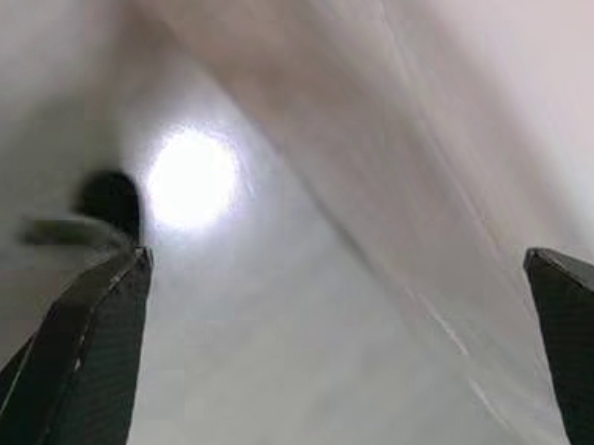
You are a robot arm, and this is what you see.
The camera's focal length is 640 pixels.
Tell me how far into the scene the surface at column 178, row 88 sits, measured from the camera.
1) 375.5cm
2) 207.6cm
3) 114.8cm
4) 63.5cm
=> 4) 63.5cm
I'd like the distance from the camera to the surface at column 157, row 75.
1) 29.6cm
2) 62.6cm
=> 2) 62.6cm
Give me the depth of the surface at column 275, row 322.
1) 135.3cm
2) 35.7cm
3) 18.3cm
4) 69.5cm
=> 4) 69.5cm
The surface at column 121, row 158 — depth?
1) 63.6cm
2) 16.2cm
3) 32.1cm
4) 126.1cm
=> 1) 63.6cm
